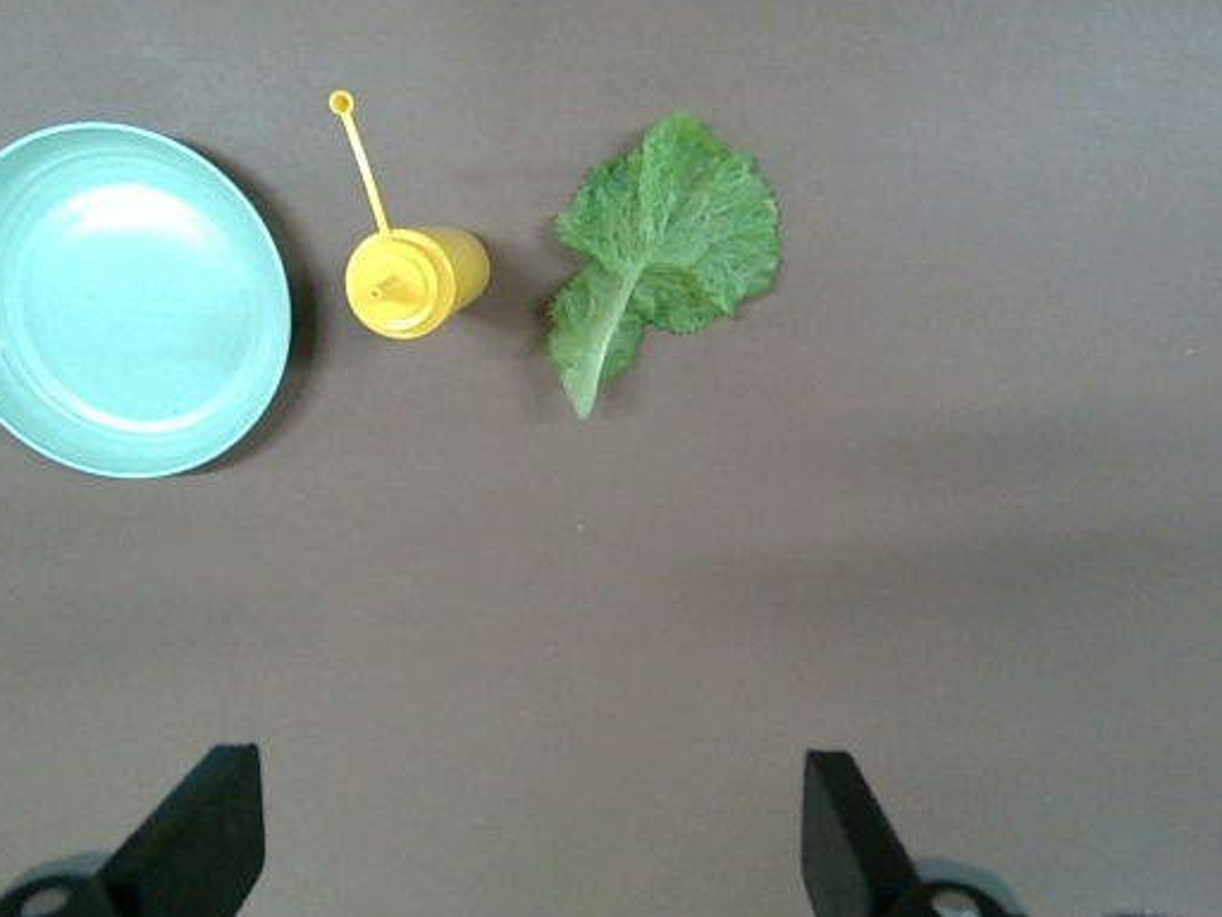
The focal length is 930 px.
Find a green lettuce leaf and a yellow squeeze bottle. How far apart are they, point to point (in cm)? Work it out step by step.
Green lettuce leaf: at (674, 218), depth: about 51.2 cm
Yellow squeeze bottle: at (414, 278), depth: about 38.9 cm
Offset across the image: about 13.1 cm
Depth offset = 51.2 - 38.9 = 12.3 cm
Distance = sqrt(offset across the image^2 + depth offset^2) = sqrt(13.1^2 + 12.3^2) = 18.0 cm
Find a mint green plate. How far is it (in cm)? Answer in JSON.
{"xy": [110, 287], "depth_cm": 53.3}
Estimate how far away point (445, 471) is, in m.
0.562
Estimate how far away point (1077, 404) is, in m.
0.552
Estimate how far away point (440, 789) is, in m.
0.611
